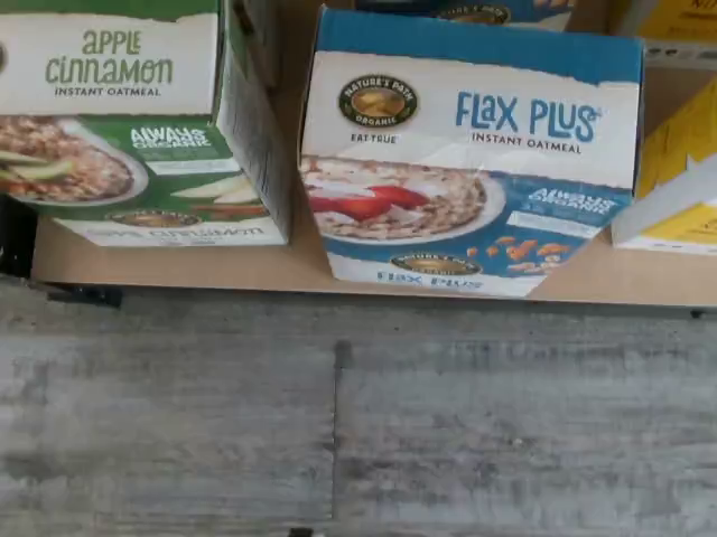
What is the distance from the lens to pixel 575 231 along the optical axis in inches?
11.26

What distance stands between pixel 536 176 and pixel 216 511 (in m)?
0.379

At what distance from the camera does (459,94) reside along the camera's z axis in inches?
9.80

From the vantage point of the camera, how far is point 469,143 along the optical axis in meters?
0.244

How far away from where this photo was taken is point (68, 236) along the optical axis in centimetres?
45.8

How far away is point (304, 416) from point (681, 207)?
302 millimetres

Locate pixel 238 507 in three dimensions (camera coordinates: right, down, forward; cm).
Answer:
(-9.7, 16.9, 50.7)

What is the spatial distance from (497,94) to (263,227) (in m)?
0.189

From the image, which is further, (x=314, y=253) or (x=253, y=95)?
(x=314, y=253)

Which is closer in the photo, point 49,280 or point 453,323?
point 49,280

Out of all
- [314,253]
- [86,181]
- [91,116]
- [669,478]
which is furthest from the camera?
[669,478]

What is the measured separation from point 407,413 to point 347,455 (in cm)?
5.5

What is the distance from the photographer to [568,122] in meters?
0.246

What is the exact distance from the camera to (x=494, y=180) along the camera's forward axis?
9.85 inches

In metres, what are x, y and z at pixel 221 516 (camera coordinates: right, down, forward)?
(-0.109, 0.176, 0.507)

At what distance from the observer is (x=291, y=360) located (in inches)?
20.48

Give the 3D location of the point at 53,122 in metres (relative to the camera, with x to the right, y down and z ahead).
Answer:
(-0.118, -0.059, 0.254)

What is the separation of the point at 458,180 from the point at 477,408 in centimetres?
29.1

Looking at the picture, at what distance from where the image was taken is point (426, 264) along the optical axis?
0.363 meters

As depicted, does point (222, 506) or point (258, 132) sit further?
point (222, 506)

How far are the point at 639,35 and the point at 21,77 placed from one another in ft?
1.151

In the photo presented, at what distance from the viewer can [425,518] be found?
1.638 feet

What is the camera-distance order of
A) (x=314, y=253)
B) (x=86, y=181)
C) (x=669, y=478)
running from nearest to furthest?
(x=86, y=181) → (x=314, y=253) → (x=669, y=478)
